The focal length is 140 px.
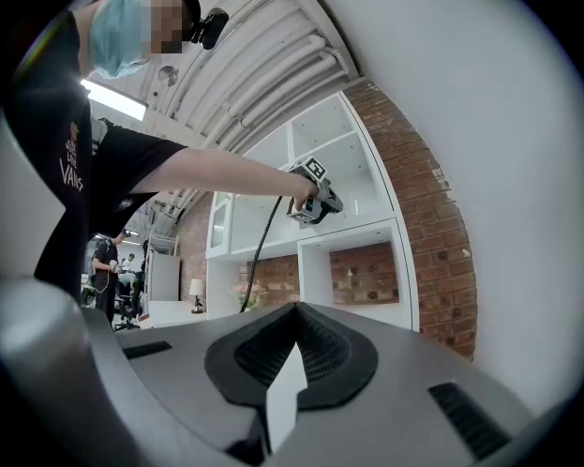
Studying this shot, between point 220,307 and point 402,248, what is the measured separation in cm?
102.4

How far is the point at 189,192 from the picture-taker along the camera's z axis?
2158 millimetres

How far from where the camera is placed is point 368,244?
1.652ft

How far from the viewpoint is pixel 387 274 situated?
0.52m

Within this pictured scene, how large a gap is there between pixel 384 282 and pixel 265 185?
59.5 cm

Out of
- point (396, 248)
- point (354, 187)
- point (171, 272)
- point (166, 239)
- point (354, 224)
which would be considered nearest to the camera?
point (396, 248)

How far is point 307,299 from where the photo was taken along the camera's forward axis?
40.7 cm

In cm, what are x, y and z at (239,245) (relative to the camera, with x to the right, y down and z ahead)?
(-28.4, 6.4, 74.2)

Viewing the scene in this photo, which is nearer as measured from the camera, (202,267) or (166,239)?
(202,267)

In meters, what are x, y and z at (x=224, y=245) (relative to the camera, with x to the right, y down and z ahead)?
(-0.357, 0.062, 0.710)

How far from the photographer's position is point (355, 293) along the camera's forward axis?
0.58m

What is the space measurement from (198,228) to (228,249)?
1852 millimetres

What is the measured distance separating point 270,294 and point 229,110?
1.64m

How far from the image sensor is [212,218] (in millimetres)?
902

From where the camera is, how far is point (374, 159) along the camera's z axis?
1.143 feet

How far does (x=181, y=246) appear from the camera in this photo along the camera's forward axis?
268.7 cm

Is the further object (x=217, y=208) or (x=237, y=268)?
(x=237, y=268)

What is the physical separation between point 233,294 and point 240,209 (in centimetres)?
60.9

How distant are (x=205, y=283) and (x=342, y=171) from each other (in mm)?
1827

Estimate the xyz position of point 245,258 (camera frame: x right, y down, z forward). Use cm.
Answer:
(-28.7, 15.2, 83.9)

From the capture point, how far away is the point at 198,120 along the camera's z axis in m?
1.35

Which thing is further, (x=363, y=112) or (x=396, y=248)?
(x=363, y=112)

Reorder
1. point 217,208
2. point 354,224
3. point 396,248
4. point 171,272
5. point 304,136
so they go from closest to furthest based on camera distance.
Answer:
point 396,248
point 354,224
point 304,136
point 217,208
point 171,272
